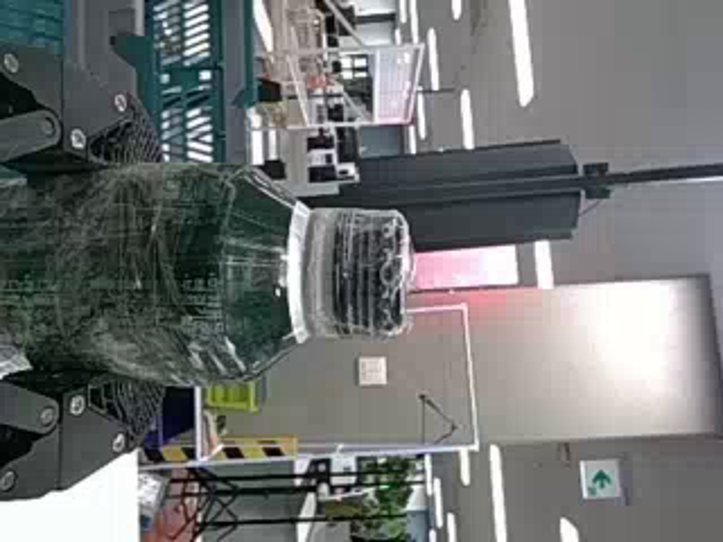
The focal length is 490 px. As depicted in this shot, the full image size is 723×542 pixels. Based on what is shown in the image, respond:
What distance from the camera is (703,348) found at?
2230 mm

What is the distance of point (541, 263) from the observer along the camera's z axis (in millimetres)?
3976

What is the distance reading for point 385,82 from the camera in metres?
2.188

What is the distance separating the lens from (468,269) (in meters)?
2.337

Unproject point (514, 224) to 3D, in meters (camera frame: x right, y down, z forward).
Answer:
(0.505, -0.154, 1.654)

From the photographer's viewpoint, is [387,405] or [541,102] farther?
[541,102]

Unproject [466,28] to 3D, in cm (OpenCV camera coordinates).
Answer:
(130.7, -304.5, 616.2)

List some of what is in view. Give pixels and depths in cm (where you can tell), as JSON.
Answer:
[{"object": "bottle", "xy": [127, 276]}, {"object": "crate", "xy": [188, 77], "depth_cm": 61.9}]

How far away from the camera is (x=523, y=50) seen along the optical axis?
4.393 meters

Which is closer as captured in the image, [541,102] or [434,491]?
[541,102]

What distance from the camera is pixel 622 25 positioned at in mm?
2889

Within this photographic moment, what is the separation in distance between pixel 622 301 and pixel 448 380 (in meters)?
0.869

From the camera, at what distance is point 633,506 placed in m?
2.920

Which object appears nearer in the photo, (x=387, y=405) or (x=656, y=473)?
(x=387, y=405)

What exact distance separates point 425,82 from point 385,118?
5485mm

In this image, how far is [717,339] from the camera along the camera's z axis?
223.2 centimetres

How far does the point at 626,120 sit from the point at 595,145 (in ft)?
1.187

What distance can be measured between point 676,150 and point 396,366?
1.745m
